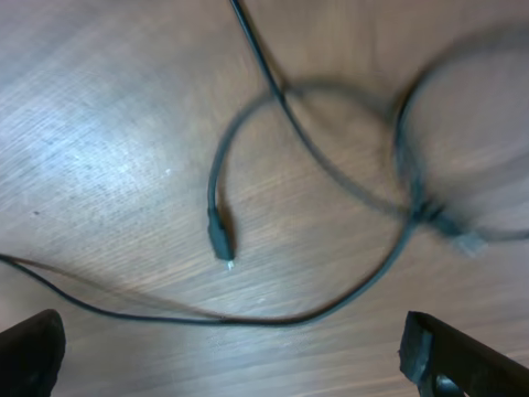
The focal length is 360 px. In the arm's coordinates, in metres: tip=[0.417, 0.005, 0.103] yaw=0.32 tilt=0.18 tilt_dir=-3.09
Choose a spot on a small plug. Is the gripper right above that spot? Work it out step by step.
Small plug: at (220, 240)
Where the gripper would land: (274, 186)
Offset right in the picture ~ -0.030 m
Offset up in the picture ~ -0.035 m
Picture right, in the arm's axes = (cos(yaw), sin(yaw)) = (cos(0.32), sin(0.32)) = (0.949, 0.315)
Picture up, in the arm's axes = (-sin(yaw), cos(yaw)) = (-0.315, 0.949)
Move = offset right * picture right + offset up * picture up = -0.030 * (0.949, 0.315) + (-0.035) * (-0.315, 0.949) = (-0.017, -0.043) m
New position = tip + move = (0.417, 0.005) + (-0.017, -0.043) = (0.400, -0.038) m
Length of the move = sqrt((-0.017)**2 + (-0.043)**2) = 0.046 m
Lined up (within 0.02 m)? 0.046 >= 0.02, so no
